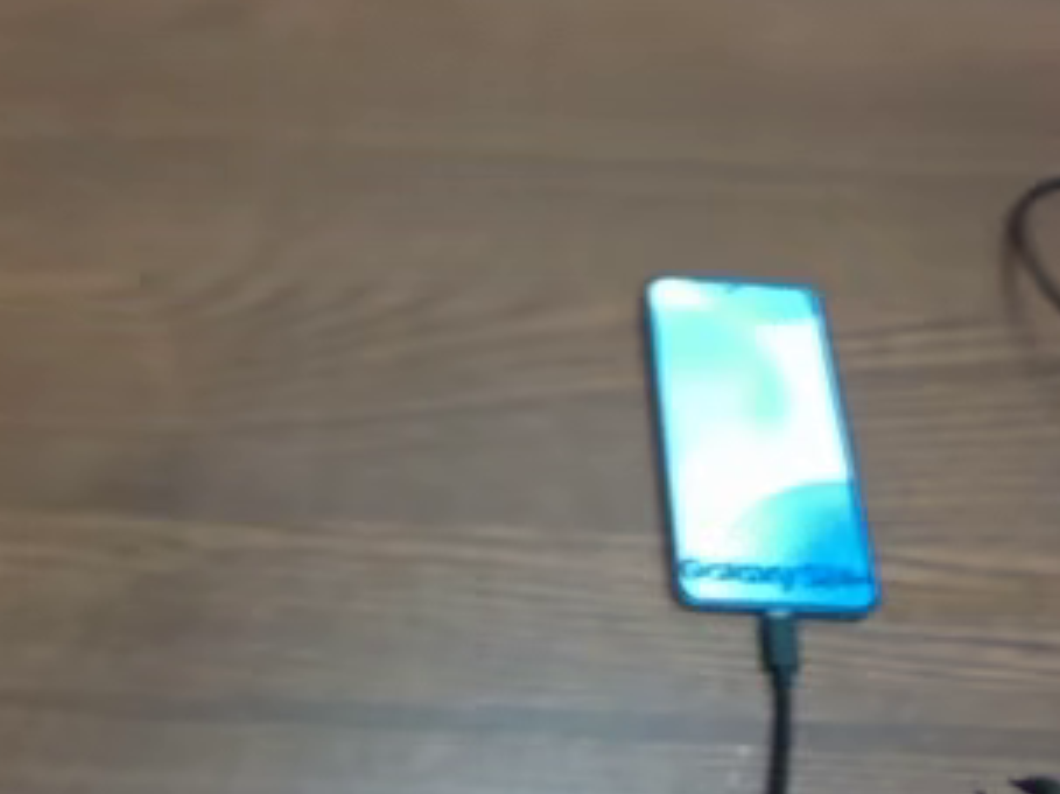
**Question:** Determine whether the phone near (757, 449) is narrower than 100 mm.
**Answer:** yes

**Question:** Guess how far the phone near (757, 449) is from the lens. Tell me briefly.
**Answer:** The phone near (757, 449) has a depth from the camera of 45.1 cm.

